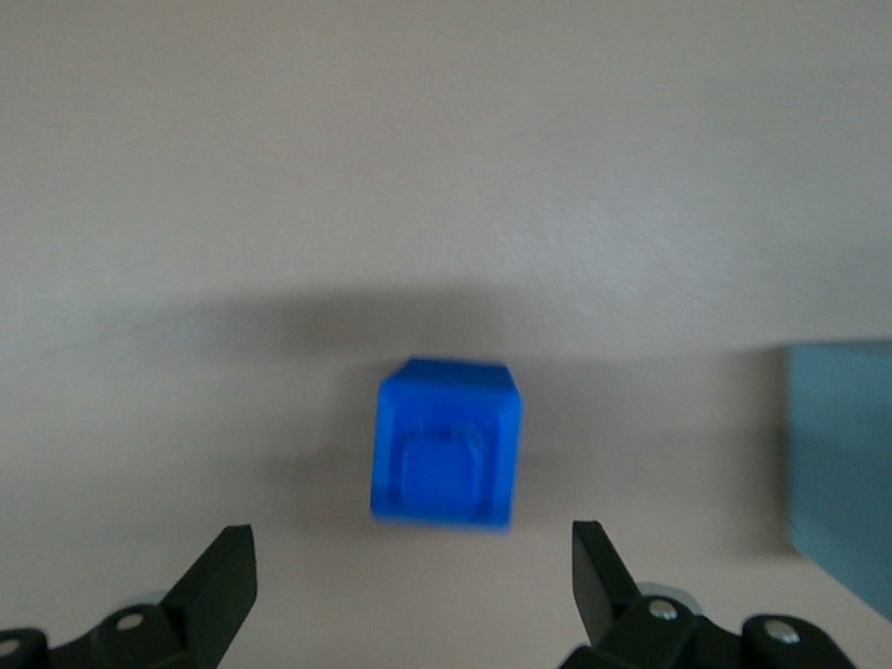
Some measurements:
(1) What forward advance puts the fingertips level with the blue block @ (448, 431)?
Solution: 0.018 m
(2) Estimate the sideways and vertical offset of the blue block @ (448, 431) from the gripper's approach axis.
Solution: 0.008 m right / 0.021 m up
